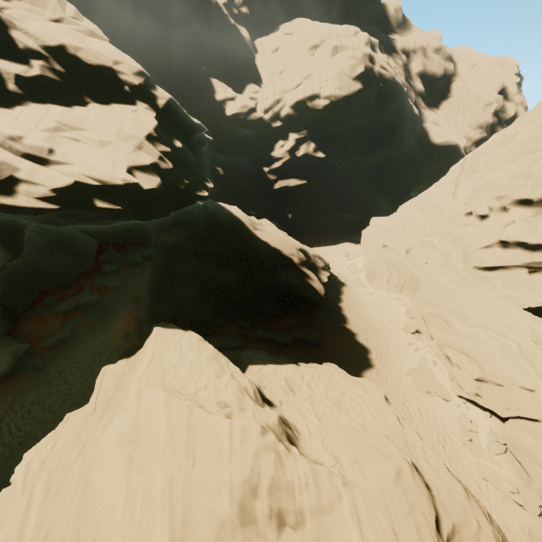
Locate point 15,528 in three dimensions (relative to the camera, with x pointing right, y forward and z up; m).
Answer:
(-7.29, 7.74, -7.36)

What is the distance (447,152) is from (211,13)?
6308cm

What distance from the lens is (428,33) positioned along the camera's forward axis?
77.3 metres

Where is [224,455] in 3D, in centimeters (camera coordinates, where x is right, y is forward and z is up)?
(-131, 767, -521)

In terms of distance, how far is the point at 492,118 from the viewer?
75625 mm

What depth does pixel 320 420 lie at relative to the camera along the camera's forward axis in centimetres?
1149

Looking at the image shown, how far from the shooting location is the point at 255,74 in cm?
5553

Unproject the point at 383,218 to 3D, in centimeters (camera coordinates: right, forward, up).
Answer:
(1909, 4609, 900)

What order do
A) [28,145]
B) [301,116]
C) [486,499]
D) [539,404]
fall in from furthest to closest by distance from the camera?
1. [301,116]
2. [539,404]
3. [486,499]
4. [28,145]

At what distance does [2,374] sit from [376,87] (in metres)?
69.3

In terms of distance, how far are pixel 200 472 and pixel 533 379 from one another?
2159 centimetres

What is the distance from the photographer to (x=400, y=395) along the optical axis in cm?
2084

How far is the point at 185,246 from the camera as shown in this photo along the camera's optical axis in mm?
25250

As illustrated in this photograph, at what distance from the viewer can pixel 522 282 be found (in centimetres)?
2498

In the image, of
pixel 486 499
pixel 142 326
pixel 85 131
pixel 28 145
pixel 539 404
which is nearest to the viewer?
pixel 28 145

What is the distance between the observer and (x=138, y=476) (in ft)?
22.3

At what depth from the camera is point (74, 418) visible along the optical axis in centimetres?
1049

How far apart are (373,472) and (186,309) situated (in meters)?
18.1

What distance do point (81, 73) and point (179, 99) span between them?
41.6m

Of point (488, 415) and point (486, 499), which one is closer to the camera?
point (486, 499)

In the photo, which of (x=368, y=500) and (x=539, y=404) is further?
(x=539, y=404)

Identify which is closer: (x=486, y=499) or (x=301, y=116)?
(x=486, y=499)

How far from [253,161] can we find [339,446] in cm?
5342
